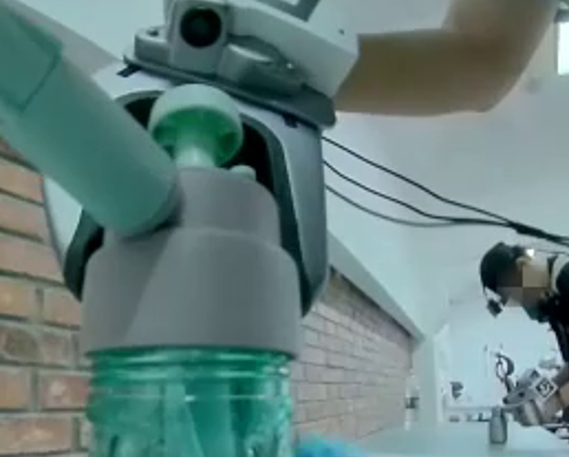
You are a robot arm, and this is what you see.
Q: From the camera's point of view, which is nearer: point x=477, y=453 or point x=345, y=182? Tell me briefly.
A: Point x=477, y=453 is closest.
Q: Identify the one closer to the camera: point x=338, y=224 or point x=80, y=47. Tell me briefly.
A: Point x=80, y=47, by the look of it.
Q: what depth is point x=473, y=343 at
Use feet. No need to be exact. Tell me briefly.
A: Approximately 13 feet.
